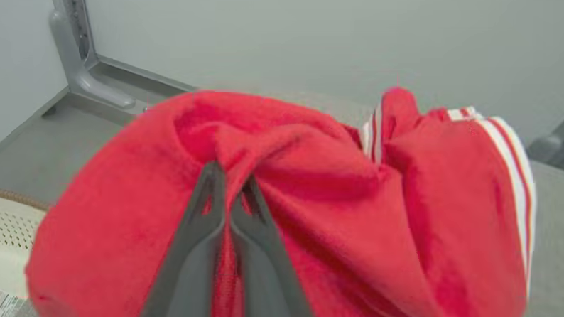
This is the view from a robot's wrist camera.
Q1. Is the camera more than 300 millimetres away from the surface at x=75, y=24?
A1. Yep

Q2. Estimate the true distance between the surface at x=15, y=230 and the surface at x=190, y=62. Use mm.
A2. 476 millimetres

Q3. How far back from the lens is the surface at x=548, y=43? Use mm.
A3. 570 millimetres

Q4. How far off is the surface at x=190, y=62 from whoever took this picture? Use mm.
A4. 746 millimetres

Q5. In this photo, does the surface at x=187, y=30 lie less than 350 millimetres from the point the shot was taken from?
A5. Nope

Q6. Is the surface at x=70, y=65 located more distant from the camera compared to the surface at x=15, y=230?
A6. Yep

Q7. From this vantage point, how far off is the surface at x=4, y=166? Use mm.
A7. 595 millimetres

